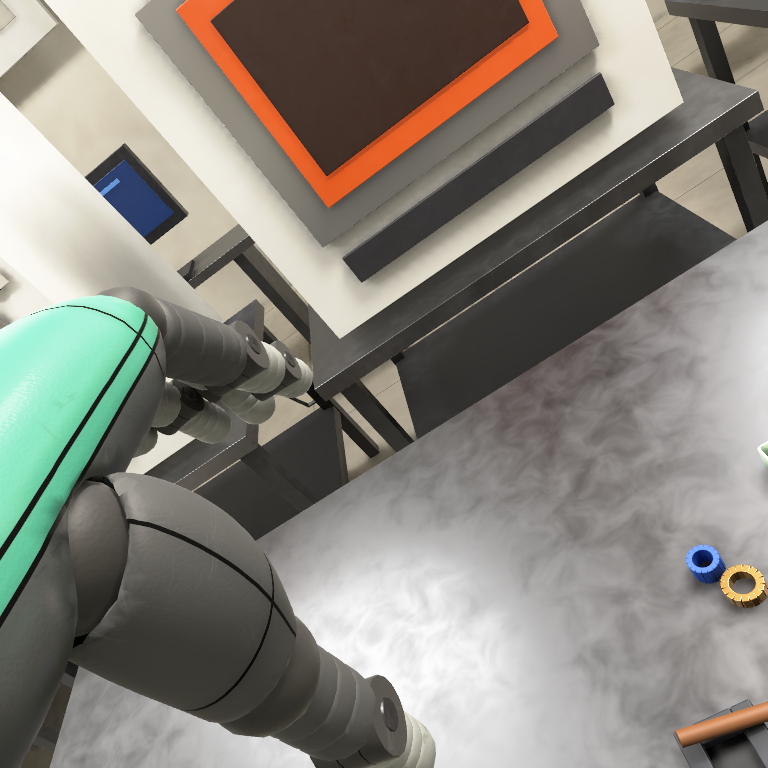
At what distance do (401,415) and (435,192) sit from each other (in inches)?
59.71

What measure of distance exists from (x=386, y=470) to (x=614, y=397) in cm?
43.7

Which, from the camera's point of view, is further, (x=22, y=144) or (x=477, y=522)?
(x=22, y=144)

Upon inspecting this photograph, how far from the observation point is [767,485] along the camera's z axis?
780mm

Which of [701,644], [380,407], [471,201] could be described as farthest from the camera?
[380,407]

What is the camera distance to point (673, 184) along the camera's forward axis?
2.882 m

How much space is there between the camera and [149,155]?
425.3 cm

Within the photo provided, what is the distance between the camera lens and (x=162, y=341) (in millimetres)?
130

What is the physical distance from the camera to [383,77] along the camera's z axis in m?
1.349

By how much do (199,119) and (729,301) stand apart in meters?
1.081

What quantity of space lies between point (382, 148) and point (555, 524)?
91.0 cm

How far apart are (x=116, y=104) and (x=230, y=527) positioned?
4.639 metres

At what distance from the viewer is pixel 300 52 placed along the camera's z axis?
130.4cm

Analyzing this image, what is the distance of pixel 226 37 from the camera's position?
1.274 meters

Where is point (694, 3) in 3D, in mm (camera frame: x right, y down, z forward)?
(916, -1122, 1923)

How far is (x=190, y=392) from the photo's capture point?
21.5 cm

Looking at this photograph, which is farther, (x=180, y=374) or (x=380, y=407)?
(x=380, y=407)

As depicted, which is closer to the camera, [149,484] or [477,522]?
[149,484]

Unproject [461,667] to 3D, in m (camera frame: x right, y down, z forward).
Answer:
(0.102, 0.372, 0.856)

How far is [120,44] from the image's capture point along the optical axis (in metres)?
1.281

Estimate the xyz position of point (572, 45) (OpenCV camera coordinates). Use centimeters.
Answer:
(39.8, -71.4, 137.6)

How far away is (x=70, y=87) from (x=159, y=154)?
0.612m

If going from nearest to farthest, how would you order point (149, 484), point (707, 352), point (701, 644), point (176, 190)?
point (149, 484) < point (701, 644) < point (707, 352) < point (176, 190)
